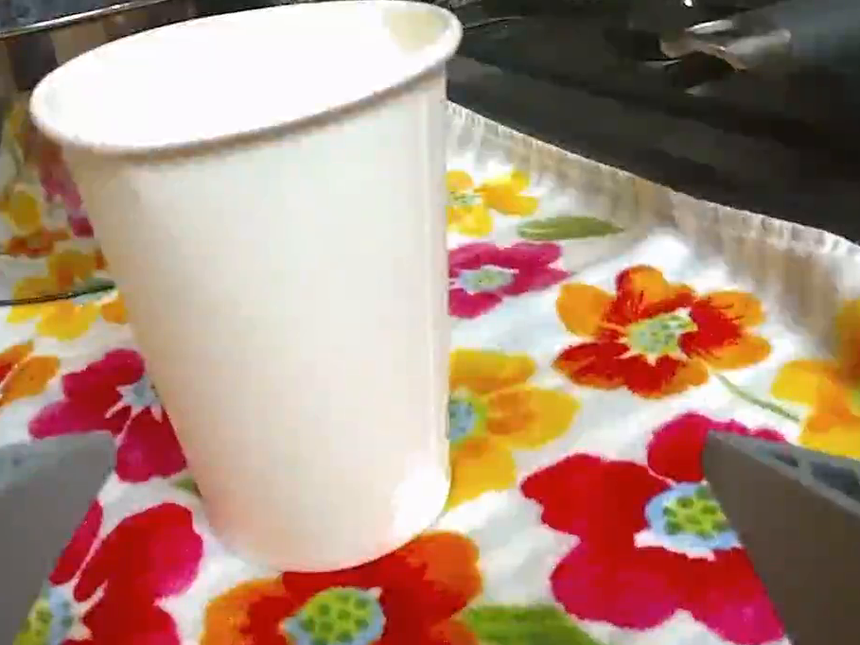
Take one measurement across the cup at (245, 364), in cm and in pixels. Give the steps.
Physical size ≈ 12.1 cm
Endpoints: (245, 11), (245, 556)
Size in pixels = 556 - 11 = 545 px
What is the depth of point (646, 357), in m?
0.252
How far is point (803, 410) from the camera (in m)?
0.221
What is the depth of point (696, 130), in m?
0.374
